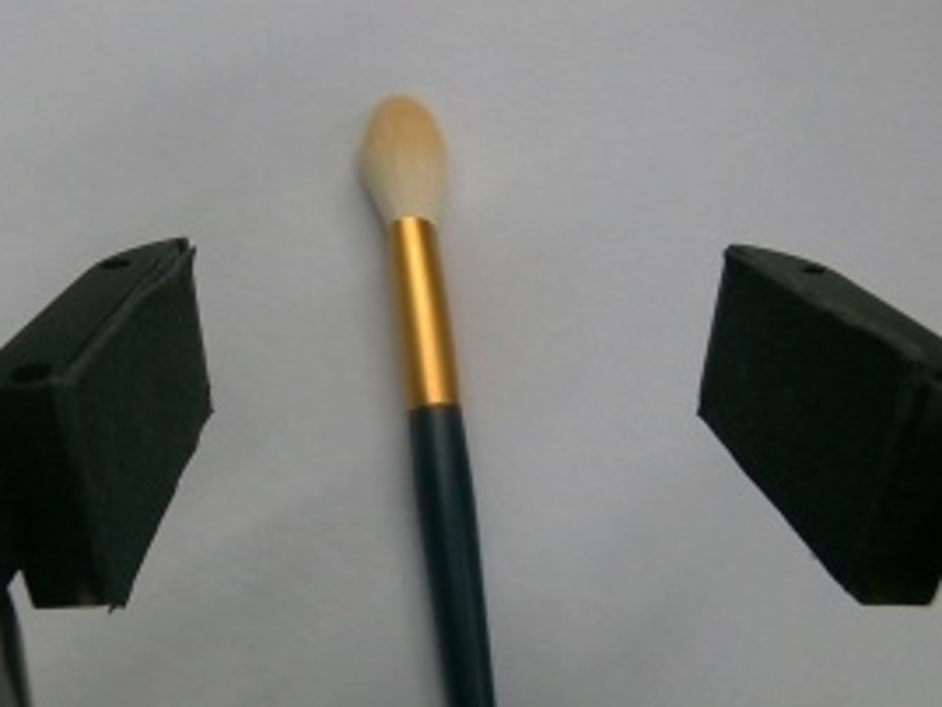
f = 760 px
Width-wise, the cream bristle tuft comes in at 0.02 m.
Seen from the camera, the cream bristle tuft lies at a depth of 0.18 m.
